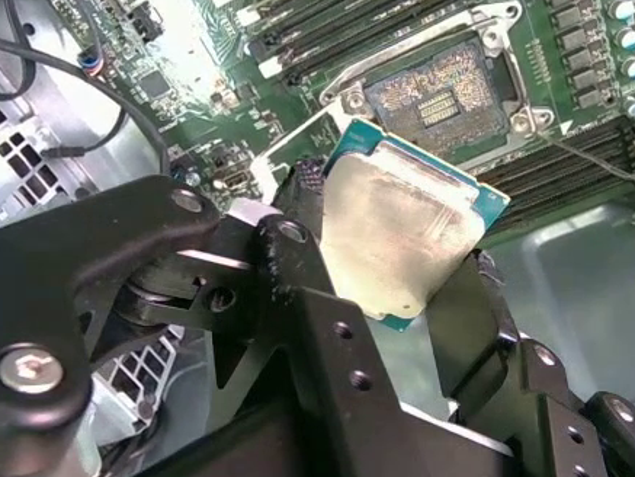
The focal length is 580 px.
Operator: what is distance of the spot at (611, 5) to the camera
Options: 10 in | 5 in | 2 in
Robot: 10 in
Operator: Tell me the distance from the viewpoint to the spot at (35, 182).
Options: 6 in | 12 in
Robot: 12 in
Operator: Give me the depth of the spot at (593, 42).
Options: 23 in | 11 in | 50 in
Robot: 11 in
Operator: Estimate the camera's range to the spot at (172, 428).
Options: 51 in | 99 in | 14 in | 26 in
Robot: 14 in
Operator: How much farther off is the spot at (176, 154) than the spot at (545, 397)?
Options: 9 in | 13 in | 6 in
Robot: 9 in
Operator: What's the camera depth reading for the spot at (615, 99)?
Options: 19 in | 34 in | 59 in | 11 in
Robot: 11 in
